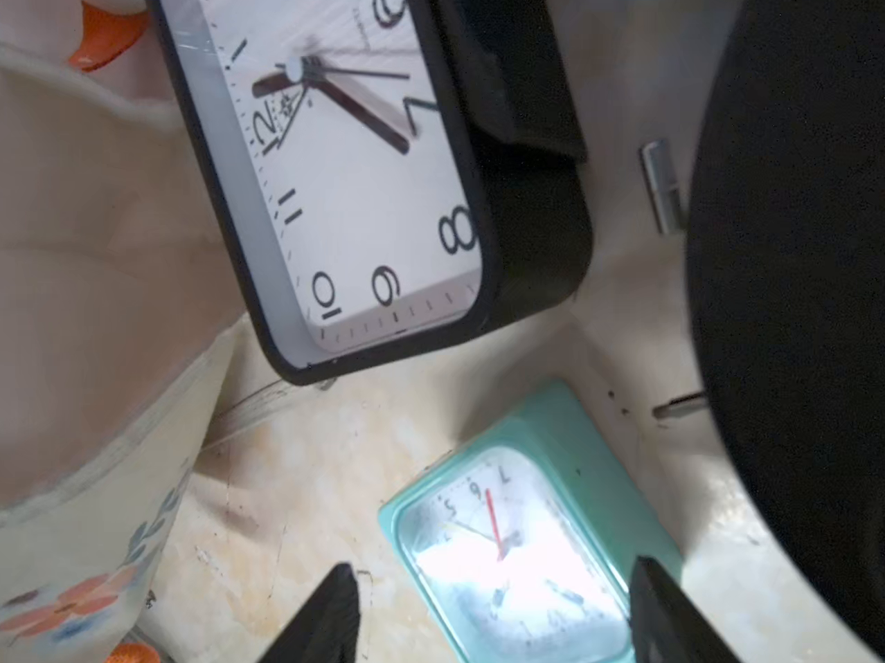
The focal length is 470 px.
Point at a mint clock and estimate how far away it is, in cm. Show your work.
Position in the image: (521, 555)
Endpoints: (440, 628), (643, 495)
Span in the image = sqrt((643 - 440)**2 + (628 - 495)**2) = 243 px
True span ~ 6.3 cm
Depth = focal length * true span / span in the image = 470 * 6.3 / 243 = 12.2 cm
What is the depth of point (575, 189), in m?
0.11
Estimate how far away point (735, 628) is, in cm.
12.2
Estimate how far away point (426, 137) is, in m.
0.11
